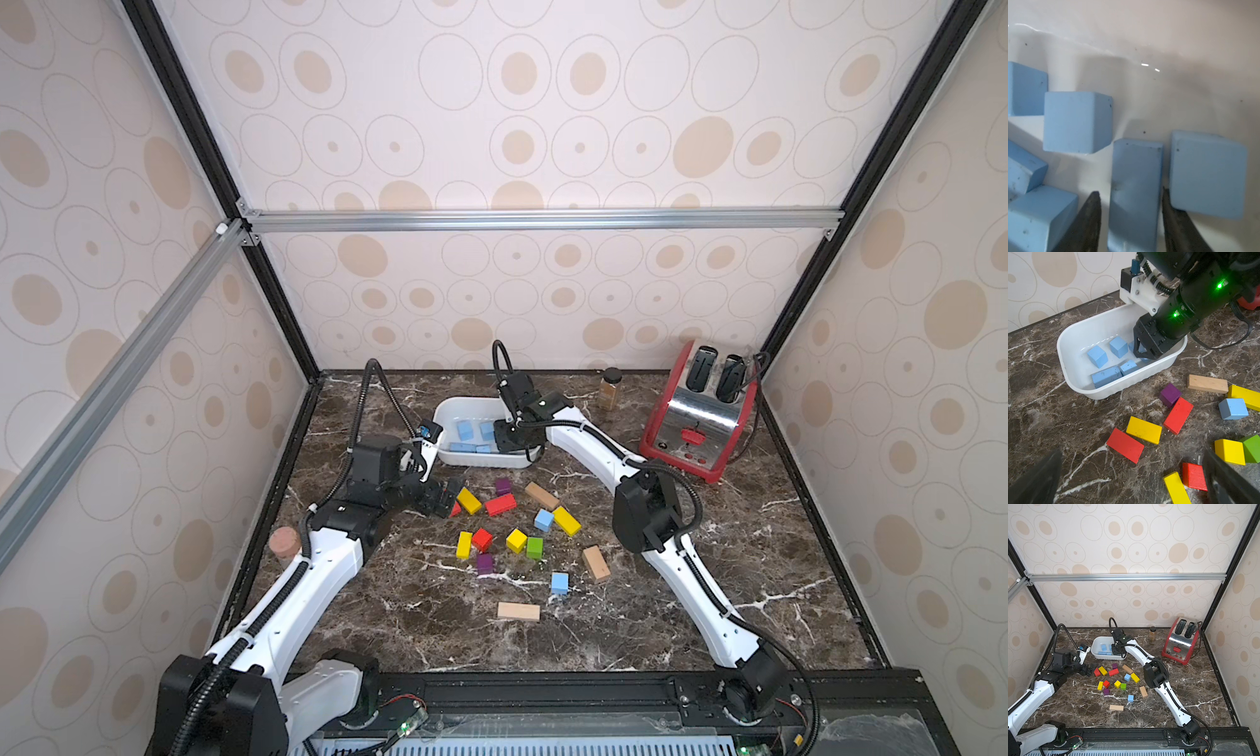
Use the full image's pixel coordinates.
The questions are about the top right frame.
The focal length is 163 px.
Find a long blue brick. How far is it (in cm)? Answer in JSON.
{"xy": [1135, 176], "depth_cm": 9.5}
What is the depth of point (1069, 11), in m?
0.11
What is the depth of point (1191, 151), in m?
0.07
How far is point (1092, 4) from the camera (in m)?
0.11
